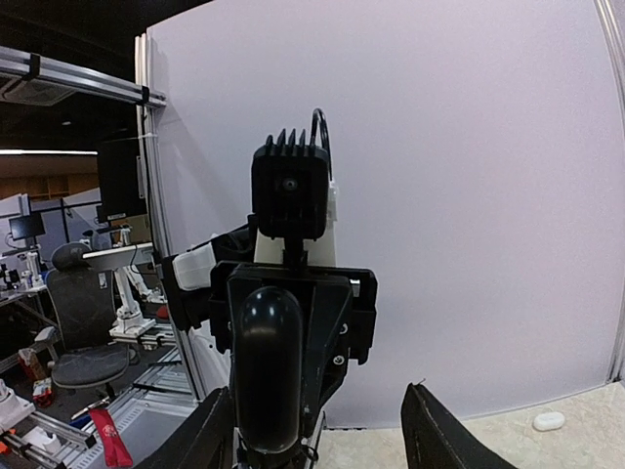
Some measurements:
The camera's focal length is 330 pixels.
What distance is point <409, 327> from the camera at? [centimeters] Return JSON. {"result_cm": 61.2}
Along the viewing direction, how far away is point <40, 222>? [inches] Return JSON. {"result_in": 100.3}
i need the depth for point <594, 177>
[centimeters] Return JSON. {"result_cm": 49.9}
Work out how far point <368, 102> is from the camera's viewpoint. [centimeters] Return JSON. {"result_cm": 56.1}
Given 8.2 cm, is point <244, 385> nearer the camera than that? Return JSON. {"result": false}
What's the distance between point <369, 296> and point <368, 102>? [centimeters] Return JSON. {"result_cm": 45.7}
